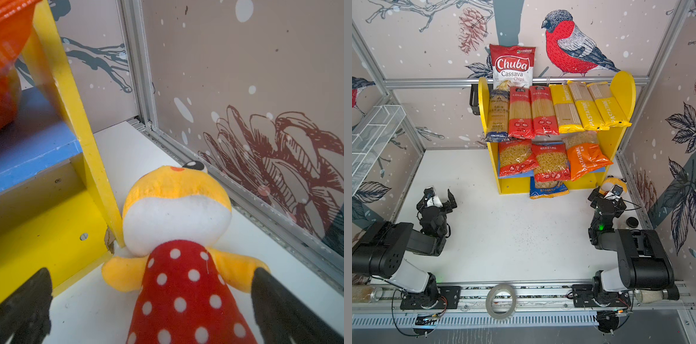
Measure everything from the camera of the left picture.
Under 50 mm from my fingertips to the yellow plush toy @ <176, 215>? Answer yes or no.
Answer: No.
